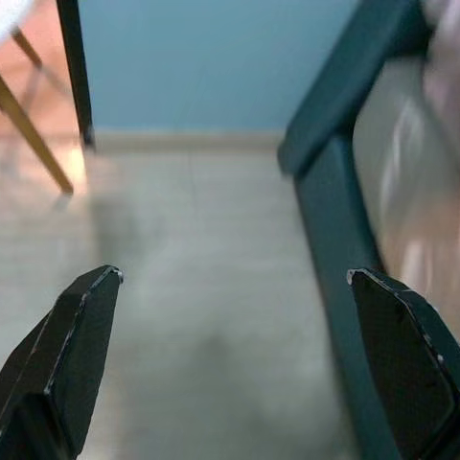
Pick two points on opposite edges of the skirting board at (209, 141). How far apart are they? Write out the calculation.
Real size ≈ 45.5 cm
Endpoints: (96, 141), (281, 141)
Apparent size = 281 − 96 = 185 px
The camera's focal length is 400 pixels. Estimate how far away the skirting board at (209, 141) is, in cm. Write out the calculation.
Distance = focal length × real size / apparent size = 400 × 45.5 / 185 = 98.4 cm
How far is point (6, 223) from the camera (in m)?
0.837
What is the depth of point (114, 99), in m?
0.815
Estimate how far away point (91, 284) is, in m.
0.094
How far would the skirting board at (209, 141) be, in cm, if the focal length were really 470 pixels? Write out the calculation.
Distance = focal length × real size / apparent size = 470 × 45.5 / 185 = 115.6 cm
